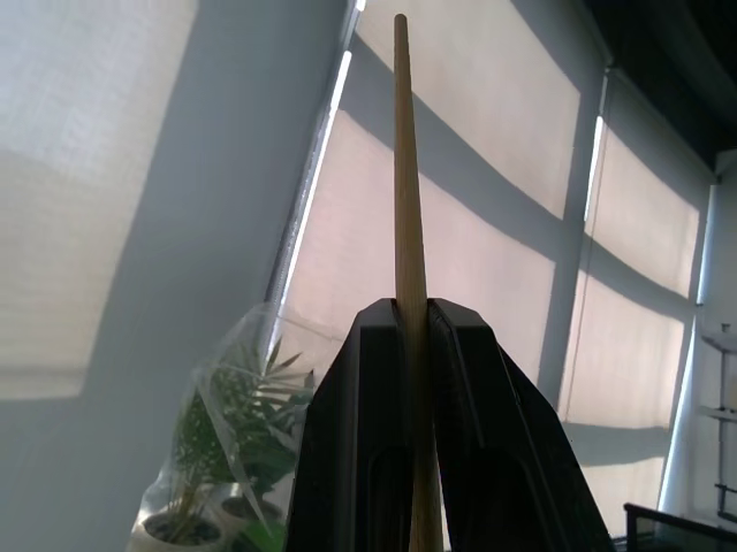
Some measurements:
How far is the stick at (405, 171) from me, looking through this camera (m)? 0.112
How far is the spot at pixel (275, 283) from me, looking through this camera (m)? 0.867
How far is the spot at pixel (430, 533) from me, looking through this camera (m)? 0.077
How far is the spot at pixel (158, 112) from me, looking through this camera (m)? 0.715
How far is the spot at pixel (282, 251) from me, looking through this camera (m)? 0.860
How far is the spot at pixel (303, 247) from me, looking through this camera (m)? 0.900
